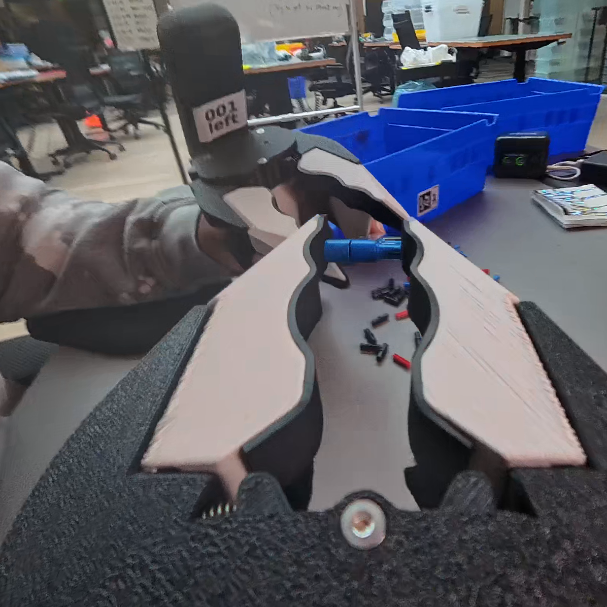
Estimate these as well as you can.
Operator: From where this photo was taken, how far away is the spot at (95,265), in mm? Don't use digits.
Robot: Three hundred eighty-five millimetres
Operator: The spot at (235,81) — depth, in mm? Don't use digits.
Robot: Two hundred sixty-three millimetres
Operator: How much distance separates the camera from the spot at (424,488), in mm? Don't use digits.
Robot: Two hundred fourteen millimetres
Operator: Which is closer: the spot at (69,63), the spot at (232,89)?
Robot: The spot at (232,89)
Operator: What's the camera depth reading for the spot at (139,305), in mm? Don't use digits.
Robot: Four hundred six millimetres
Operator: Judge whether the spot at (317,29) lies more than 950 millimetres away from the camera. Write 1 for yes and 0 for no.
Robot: 1
